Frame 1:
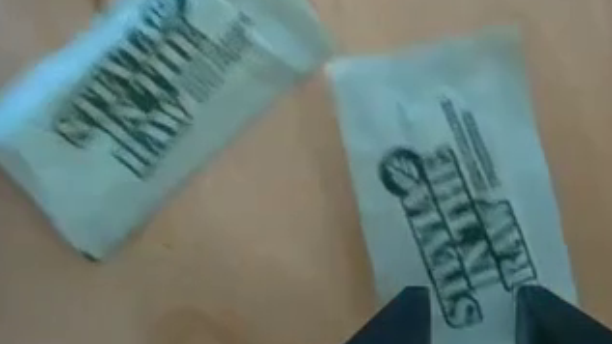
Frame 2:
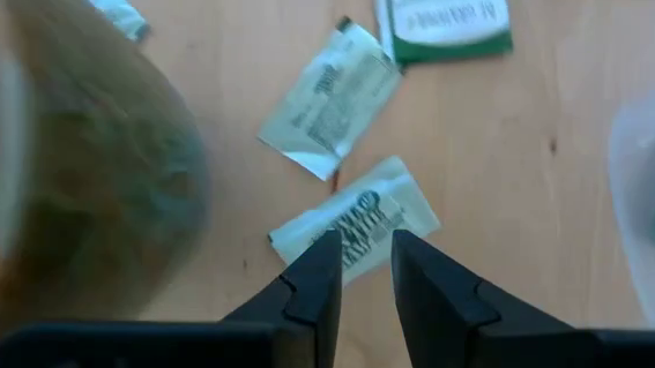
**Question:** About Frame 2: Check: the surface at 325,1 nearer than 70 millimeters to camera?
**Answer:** no

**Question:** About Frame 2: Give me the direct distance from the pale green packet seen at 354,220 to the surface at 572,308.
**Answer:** 91 millimeters

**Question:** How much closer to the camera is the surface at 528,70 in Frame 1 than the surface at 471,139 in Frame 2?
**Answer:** 46 millimeters

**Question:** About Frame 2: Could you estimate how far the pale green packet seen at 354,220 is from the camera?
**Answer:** 149 millimeters

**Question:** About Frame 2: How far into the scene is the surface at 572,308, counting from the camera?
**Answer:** 146 millimeters

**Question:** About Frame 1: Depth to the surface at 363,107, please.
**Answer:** 110 millimeters

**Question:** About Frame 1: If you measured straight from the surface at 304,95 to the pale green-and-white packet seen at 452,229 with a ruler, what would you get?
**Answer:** 35 millimeters

